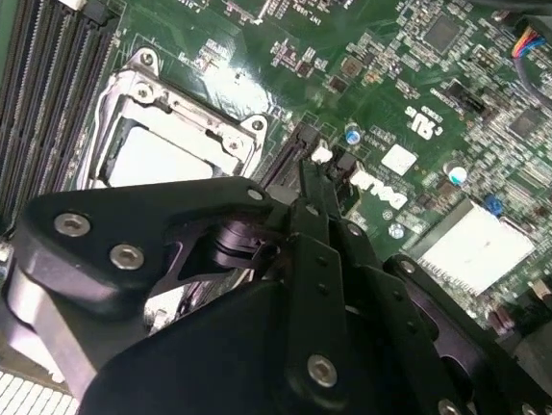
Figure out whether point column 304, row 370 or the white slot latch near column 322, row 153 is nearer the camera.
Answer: The closer one is point column 304, row 370.
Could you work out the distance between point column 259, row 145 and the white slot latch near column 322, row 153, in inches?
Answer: I'd say 1.4 inches.
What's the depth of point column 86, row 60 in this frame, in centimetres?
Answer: I'd say 16.7 centimetres.
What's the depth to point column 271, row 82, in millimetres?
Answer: Its depth is about 169 millimetres.
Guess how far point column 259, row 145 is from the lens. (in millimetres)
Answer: The camera is 184 millimetres from point column 259, row 145.
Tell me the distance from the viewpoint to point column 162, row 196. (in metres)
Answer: It's roughly 0.093 metres from the lens.
